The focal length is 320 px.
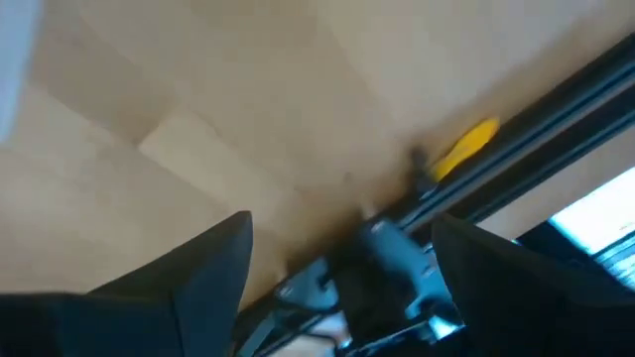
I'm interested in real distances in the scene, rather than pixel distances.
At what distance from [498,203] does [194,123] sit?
287mm

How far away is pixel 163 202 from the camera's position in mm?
244

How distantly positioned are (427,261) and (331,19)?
243 mm

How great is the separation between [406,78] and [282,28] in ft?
0.31

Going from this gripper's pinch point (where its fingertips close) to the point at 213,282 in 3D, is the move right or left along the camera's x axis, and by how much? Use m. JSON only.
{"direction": "left", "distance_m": 0.035}

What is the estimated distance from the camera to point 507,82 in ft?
0.82

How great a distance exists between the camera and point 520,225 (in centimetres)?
38.4

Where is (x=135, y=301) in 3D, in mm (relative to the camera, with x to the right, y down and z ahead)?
(-27, 19, 48)

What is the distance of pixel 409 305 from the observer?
0.27 meters

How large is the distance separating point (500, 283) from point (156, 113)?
8.01 inches

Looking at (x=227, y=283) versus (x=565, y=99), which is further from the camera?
(x=565, y=99)

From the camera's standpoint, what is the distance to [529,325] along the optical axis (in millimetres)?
68

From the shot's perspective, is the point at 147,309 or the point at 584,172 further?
the point at 584,172

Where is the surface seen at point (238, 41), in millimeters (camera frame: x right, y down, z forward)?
(-46, -81, 189)

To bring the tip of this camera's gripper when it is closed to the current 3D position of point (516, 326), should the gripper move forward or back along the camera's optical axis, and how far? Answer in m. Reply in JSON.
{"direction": "back", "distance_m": 0.037}

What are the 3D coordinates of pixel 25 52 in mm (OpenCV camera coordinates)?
(-153, -66, 168)

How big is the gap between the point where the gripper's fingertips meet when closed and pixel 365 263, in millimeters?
185

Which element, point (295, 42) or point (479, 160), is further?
point (479, 160)

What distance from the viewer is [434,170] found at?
0.28 meters

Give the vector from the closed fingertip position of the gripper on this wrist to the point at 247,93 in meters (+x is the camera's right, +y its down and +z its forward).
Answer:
(-0.056, -0.074, 0.100)

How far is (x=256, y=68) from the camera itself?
7.92 inches

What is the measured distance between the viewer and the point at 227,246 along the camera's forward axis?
0.266ft

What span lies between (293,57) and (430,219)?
0.641ft

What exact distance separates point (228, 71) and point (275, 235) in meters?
0.15

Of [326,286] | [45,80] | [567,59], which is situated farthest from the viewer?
[326,286]

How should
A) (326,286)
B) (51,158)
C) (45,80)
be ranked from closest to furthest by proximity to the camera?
(45,80), (51,158), (326,286)

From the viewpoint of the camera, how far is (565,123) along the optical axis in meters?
0.28
